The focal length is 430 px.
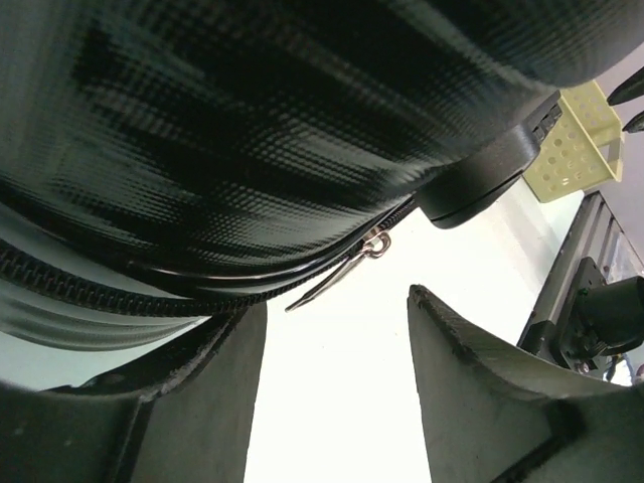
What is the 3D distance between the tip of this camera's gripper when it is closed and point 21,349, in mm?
115

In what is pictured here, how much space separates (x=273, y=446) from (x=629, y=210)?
0.707 meters

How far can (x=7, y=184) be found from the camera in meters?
0.065

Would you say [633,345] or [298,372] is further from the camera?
[633,345]

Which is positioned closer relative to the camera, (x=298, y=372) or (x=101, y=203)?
(x=101, y=203)

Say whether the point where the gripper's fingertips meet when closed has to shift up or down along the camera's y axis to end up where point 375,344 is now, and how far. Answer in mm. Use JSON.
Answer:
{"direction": "down", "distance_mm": 45}

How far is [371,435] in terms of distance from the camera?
0.235 m

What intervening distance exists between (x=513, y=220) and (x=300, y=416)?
330 millimetres

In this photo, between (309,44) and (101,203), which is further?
(101,203)

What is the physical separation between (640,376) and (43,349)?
57.1cm

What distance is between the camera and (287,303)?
9.27 inches

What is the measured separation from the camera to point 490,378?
0.069m

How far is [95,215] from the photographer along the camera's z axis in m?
0.068

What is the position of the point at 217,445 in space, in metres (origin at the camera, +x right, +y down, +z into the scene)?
(-0.021, 0.041, 0.087)

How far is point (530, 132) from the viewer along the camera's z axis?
9.1cm

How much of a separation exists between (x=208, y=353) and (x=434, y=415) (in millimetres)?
54

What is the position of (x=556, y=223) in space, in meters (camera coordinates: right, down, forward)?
(0.288, -0.022, 0.515)

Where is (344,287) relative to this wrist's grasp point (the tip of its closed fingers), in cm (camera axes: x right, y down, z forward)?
(0.9, 1.0, 11.5)

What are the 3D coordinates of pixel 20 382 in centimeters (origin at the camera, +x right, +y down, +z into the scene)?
(-10.6, 5.0, 15.5)

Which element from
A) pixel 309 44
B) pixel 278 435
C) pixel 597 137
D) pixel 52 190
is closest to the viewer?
pixel 309 44

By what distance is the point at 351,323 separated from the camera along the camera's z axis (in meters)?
0.257

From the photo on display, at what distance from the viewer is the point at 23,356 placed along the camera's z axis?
0.519ft

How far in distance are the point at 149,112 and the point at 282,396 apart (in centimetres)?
18.6

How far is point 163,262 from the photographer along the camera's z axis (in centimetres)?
7.9

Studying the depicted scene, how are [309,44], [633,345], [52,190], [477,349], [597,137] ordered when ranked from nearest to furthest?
[309,44]
[52,190]
[477,349]
[633,345]
[597,137]

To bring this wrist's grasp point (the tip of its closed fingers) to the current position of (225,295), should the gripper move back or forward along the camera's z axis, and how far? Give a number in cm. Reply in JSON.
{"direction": "back", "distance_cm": 5.5}
